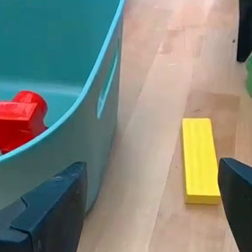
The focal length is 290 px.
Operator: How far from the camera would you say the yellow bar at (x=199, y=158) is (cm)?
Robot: Close to 22.1 centimetres.
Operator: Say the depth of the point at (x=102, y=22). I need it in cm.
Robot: The depth is 21.8 centimetres.
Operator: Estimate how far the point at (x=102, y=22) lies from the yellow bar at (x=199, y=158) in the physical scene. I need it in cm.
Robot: That's roughly 12.6 centimetres.
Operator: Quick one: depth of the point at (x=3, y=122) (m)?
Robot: Somewhere near 0.195 metres.
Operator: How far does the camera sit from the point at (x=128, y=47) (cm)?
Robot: That's 34.4 centimetres.
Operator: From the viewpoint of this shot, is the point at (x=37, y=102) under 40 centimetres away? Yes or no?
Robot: Yes.
